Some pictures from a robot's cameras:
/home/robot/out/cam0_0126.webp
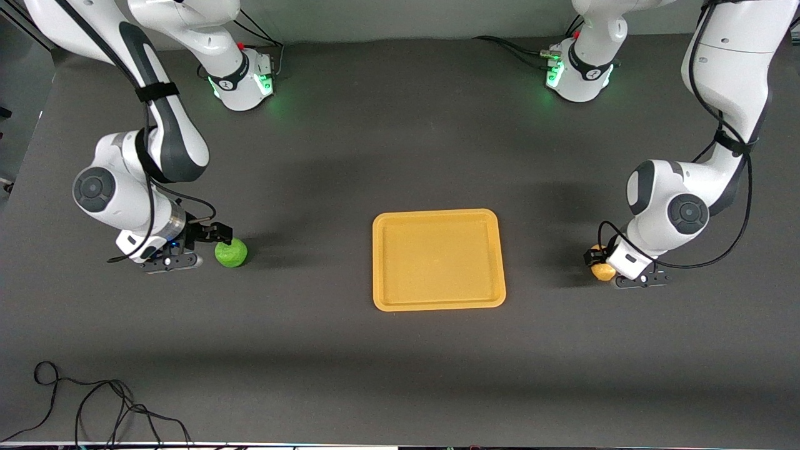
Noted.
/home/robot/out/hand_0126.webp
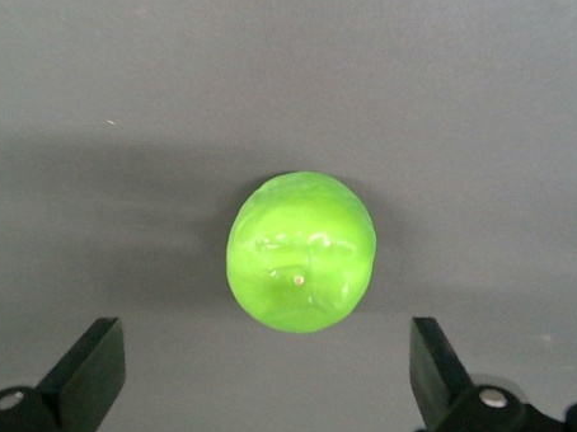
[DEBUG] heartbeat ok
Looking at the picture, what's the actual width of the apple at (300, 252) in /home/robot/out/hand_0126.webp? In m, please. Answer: 0.074m
